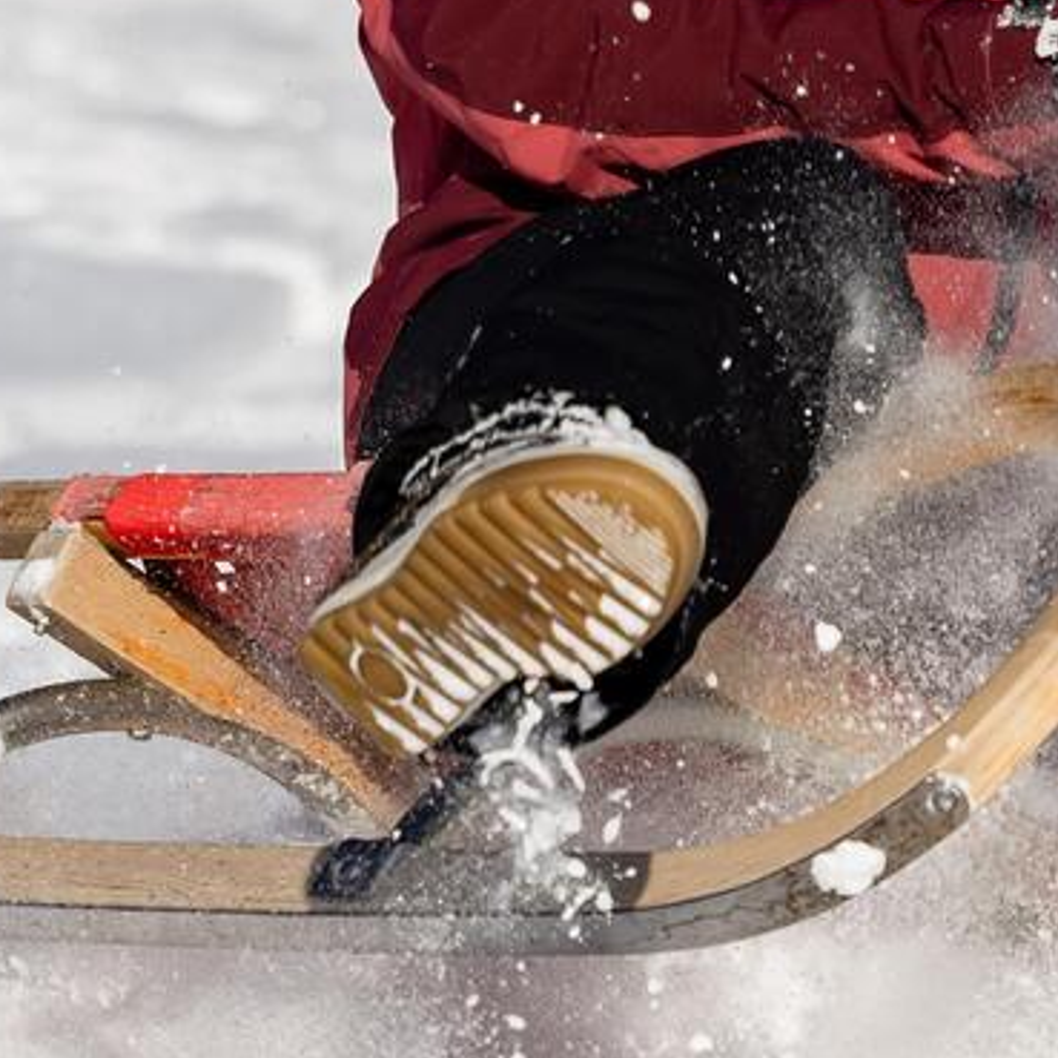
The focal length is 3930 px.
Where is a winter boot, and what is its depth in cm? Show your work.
Position in the image: (511, 572)
Endpoints: (328, 689), (680, 463)
Apparent span = sqrt((680 - 328)**2 + (689 - 463)**2) = 418 px
Actual span ~ 23.9 cm
Distance from the camera = focal length * actual span / apparent span = 3930 * 23.9 / 418 = 224.7 cm
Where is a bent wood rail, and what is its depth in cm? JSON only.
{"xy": [468, 878], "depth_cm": 237.1}
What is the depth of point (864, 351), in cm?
246.6
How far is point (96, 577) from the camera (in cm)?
264.8
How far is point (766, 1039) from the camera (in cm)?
256.3
